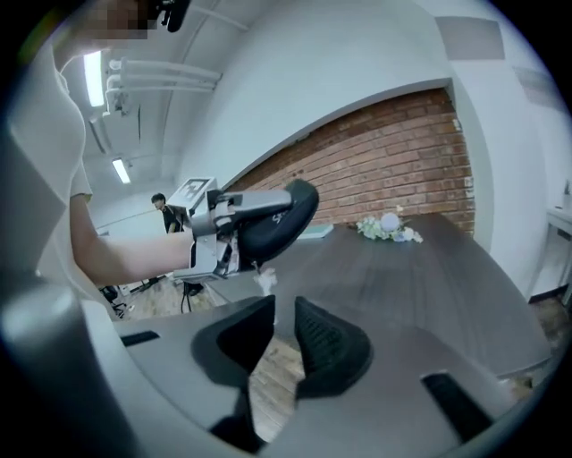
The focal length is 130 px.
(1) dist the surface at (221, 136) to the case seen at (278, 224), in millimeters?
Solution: About 1724 millimeters
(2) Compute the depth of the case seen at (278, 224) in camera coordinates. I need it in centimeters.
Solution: About 16.9 centimeters
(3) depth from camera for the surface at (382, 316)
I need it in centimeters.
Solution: About 18.7 centimeters
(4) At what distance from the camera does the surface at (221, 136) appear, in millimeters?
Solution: About 1288 millimeters
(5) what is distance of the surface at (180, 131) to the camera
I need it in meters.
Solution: About 2.021 meters
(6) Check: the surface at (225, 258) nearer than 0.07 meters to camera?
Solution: Nope
